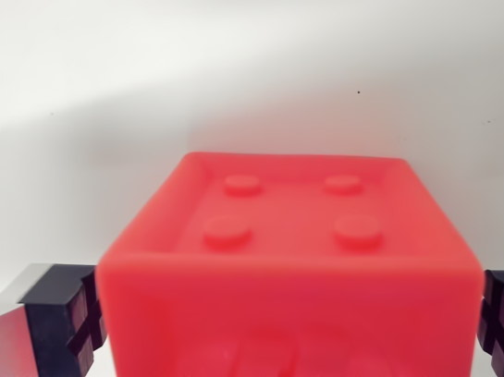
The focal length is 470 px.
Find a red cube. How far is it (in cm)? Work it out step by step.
Pixel: (264, 265)
Opposite edges: (99, 264), (478, 264)
Span in pixels = 478 − 99 = 379 px
Real span ≈ 5.4 cm
Distance = focal length × real span / span in pixels = 470 × 5.4 / 379 = 6.7 cm
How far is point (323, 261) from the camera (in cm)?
6.8
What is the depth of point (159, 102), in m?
0.109
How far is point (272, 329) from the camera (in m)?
0.069
